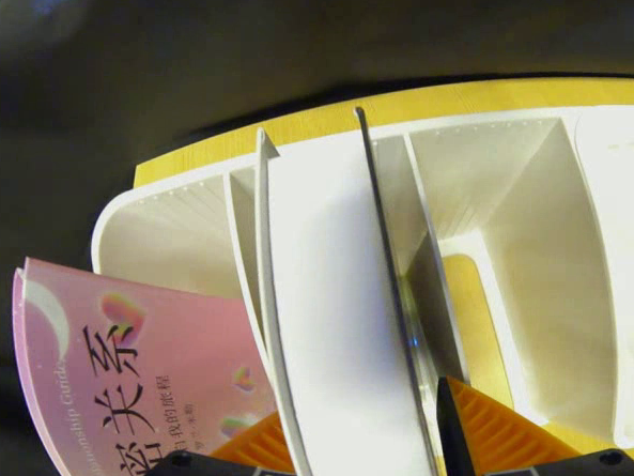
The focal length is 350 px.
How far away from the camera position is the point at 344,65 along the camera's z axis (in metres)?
0.31

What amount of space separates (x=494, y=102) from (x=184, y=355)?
40.4 centimetres

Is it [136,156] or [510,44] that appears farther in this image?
[136,156]

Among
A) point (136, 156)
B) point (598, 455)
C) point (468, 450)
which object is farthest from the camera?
point (136, 156)

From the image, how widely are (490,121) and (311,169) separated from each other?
0.304 feet

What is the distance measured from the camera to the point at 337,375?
0.08m

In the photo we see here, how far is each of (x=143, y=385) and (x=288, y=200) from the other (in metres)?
0.12

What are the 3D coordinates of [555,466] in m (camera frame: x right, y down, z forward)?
(0.055, 0.067, 0.051)

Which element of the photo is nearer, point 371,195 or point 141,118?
point 371,195

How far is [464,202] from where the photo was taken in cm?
22.8

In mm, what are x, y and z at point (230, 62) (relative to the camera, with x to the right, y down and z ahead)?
(-88, -178, 269)

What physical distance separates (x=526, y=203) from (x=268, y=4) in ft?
0.84

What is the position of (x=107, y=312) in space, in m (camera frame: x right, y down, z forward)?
(-0.093, 0.035, 0.125)

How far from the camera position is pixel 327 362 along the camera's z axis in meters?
0.09

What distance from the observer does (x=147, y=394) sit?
0.426 feet

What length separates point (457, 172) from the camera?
183 millimetres

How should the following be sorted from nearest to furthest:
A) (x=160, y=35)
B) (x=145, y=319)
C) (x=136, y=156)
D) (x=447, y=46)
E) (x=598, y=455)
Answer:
1. (x=598, y=455)
2. (x=145, y=319)
3. (x=160, y=35)
4. (x=447, y=46)
5. (x=136, y=156)

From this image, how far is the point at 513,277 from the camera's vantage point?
245mm

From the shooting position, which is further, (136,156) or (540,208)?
(136,156)

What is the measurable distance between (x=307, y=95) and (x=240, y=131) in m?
0.09

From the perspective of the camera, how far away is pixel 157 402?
5.25 inches

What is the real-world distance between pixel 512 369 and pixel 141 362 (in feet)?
0.98

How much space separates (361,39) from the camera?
265mm
